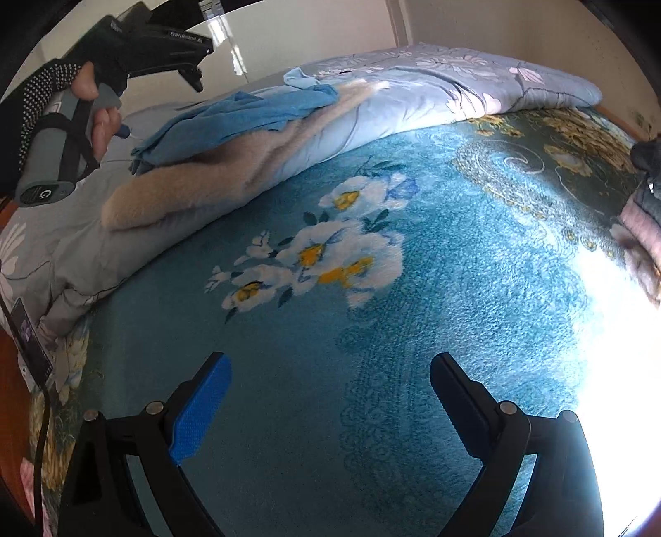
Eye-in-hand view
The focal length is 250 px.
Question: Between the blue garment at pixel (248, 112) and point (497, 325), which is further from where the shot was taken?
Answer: That's the blue garment at pixel (248, 112).

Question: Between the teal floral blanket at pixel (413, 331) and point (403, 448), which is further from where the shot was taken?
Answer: That's the teal floral blanket at pixel (413, 331).

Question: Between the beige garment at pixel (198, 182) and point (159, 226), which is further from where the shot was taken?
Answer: That's point (159, 226).

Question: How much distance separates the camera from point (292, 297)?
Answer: The depth is 20.9 centimeters.

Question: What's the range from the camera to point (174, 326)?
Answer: 22.4 centimeters.

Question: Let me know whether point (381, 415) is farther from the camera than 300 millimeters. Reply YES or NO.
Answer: NO.

